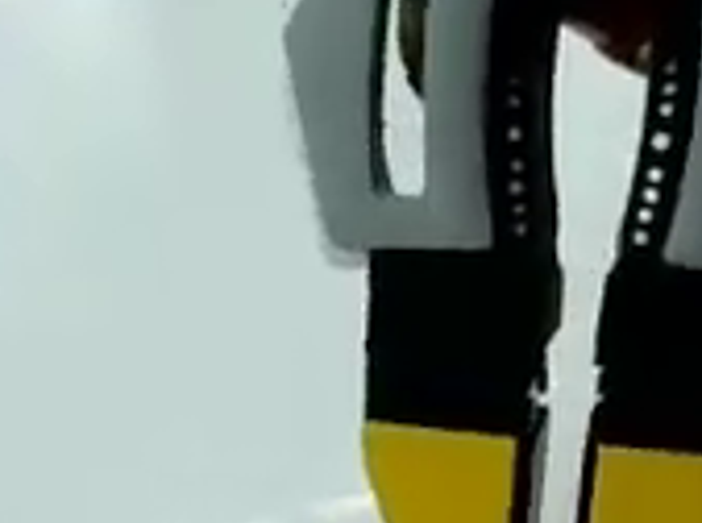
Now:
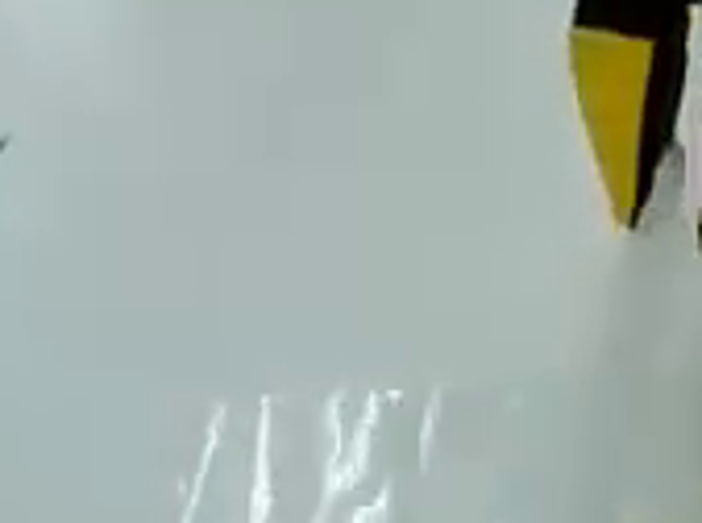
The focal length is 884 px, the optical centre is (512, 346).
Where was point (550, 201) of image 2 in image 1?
hidden
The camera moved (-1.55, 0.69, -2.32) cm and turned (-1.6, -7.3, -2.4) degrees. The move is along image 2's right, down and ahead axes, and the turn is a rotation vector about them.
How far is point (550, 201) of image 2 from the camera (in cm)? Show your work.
Match in image 1: hidden, so can't triangulate
Estimated depth ≈ 32.2 cm
